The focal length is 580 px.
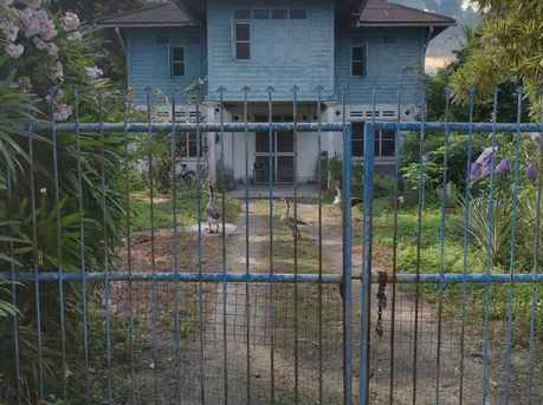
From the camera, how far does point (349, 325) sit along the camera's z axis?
11.1ft

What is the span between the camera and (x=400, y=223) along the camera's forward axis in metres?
10.8

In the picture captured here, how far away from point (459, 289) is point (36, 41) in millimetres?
5166

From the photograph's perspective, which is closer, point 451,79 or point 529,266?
point 451,79

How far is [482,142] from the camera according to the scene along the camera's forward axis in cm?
1295

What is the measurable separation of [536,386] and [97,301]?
343cm

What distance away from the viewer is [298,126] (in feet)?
10.7

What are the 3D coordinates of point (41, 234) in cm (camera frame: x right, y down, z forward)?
(-139, 19, 359)

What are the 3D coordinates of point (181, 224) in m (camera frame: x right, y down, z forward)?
(-1.72, 0.43, 11.21)

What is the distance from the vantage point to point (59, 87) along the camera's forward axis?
148 inches

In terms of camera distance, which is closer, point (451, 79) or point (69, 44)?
point (69, 44)

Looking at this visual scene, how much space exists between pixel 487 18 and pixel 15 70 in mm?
4123

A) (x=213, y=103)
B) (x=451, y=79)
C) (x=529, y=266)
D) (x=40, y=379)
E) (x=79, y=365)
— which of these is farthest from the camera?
(x=213, y=103)

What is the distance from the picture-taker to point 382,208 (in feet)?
42.4

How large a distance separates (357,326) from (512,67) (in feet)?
9.13

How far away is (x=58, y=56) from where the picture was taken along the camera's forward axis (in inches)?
150

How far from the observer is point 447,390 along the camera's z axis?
419cm

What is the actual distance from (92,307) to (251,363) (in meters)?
1.73

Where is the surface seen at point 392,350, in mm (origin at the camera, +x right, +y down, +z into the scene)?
(682, 835, 3292)

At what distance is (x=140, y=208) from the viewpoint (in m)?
12.4

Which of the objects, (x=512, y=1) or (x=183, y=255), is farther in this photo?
(x=183, y=255)

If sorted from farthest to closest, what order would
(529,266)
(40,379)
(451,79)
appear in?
(529,266) → (451,79) → (40,379)

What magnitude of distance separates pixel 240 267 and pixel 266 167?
36.8 feet
